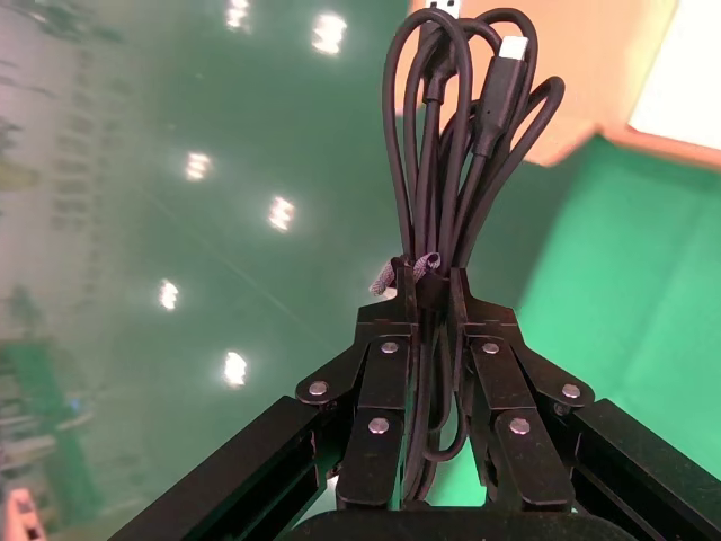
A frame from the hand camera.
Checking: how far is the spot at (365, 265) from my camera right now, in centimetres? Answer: 61.2
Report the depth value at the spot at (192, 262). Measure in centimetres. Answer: 90.5
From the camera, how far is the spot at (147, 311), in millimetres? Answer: 1034
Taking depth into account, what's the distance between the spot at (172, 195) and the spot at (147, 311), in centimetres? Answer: 25.3
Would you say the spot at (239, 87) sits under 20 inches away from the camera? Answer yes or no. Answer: No
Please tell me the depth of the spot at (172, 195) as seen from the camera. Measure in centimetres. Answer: 94.8
